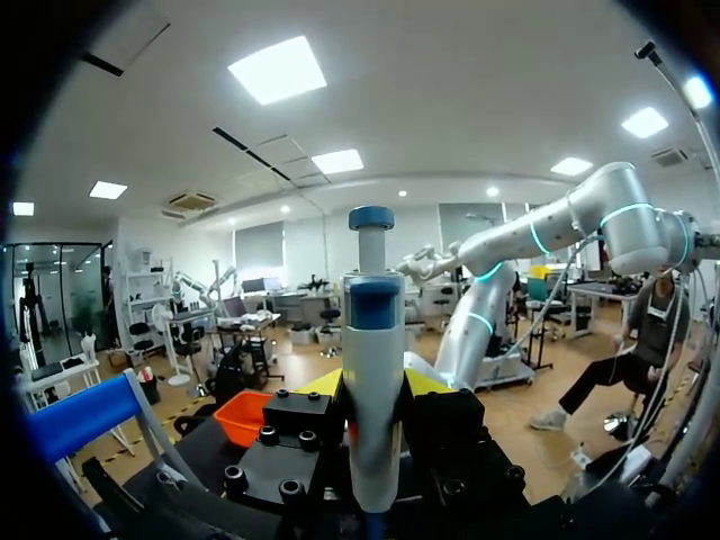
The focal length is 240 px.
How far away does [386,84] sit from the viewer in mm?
1454

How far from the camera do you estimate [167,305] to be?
11.206 ft

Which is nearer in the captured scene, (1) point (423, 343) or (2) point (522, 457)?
(2) point (522, 457)

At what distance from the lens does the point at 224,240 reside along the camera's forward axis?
5521 mm

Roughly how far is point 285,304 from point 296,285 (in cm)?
55.6

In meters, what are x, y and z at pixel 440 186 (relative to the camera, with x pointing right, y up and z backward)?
(1.210, 1.678, -3.841)

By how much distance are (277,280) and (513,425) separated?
5244 mm

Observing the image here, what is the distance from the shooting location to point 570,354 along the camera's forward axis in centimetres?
199.9

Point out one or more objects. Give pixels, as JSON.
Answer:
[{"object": "pipette", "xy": [374, 336]}]

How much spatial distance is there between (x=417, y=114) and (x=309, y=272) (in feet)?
13.395

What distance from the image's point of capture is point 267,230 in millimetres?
5258

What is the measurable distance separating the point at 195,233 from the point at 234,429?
5844 mm

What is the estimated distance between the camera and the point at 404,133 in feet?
7.504

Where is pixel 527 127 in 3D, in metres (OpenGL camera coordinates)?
(1.760, 1.746, -1.849)

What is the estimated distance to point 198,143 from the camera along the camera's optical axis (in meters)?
1.685

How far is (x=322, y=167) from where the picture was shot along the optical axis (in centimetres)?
294.4

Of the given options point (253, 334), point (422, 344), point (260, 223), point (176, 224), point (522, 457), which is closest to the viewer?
point (522, 457)

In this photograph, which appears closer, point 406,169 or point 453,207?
point 406,169
